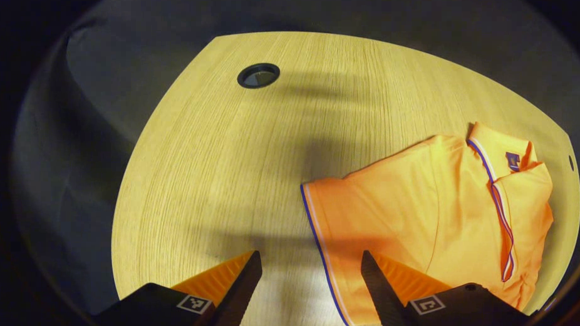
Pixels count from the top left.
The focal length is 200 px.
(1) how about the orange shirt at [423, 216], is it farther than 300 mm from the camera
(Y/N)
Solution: N
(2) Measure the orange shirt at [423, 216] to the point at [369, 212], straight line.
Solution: Around 56 mm
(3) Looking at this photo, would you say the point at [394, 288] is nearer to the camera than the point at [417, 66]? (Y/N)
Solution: Y
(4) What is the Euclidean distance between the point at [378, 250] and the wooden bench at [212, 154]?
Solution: Around 196 mm
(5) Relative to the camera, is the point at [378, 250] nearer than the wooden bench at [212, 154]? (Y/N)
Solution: Y
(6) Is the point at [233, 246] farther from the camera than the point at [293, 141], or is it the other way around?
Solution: The point at [293, 141]
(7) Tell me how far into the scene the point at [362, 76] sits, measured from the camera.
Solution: Around 230 mm
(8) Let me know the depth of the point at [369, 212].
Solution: Around 161 mm
